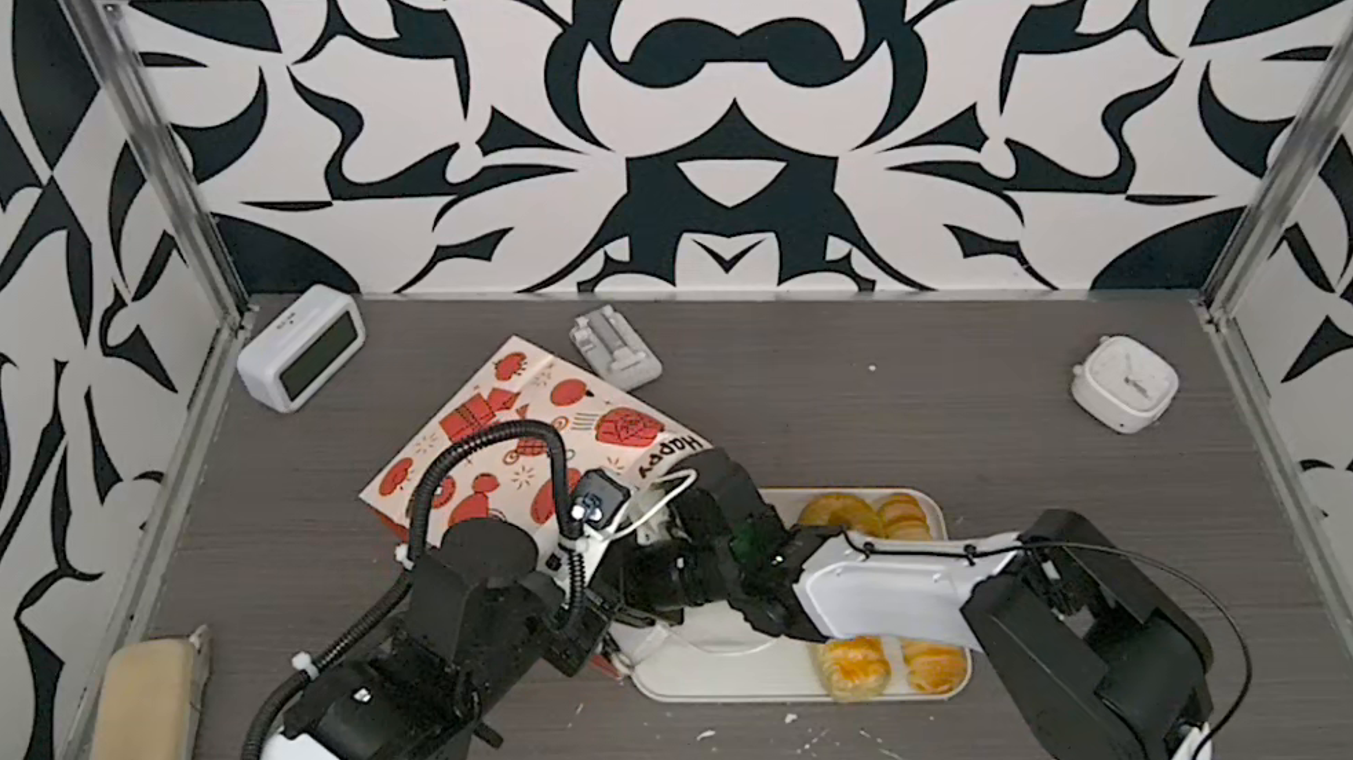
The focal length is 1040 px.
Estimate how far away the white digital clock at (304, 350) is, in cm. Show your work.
Physical size ≈ 14.3 cm
Edges: (255, 399), (352, 302)
Size in pixels = √((352 − 255)² + (399 − 302)²) = 137 px
Distance = focal length × physical size / size in pixels = 1040 × 14.3 / 137 = 108.6 cm
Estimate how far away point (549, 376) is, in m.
0.954
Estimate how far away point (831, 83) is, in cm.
106.8
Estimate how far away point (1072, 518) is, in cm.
59.2
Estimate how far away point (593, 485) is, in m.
0.671
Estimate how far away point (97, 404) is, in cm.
100.4
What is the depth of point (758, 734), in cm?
89.9
